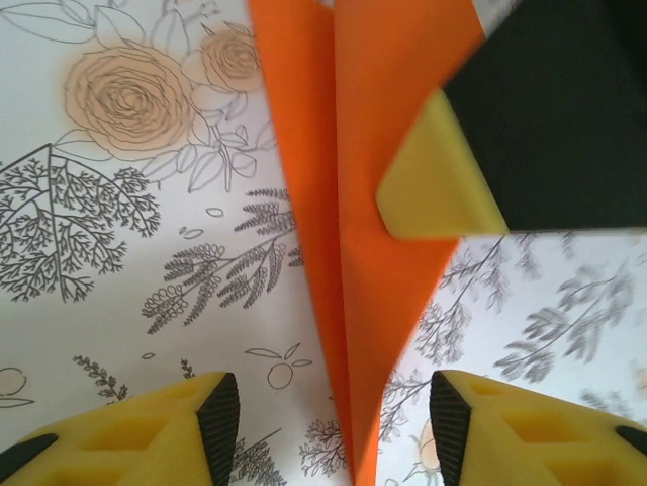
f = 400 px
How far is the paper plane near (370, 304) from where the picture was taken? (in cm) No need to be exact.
The paper plane near (370, 304) sits about 12 centimetres away.
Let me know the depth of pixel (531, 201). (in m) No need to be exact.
Estimated at 0.08 metres.
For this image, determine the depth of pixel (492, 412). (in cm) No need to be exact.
Estimated at 7 centimetres.
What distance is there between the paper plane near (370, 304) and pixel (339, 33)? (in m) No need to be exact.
approx 0.10 metres
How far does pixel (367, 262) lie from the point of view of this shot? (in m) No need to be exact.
0.12 metres from the camera.
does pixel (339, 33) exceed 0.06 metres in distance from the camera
yes
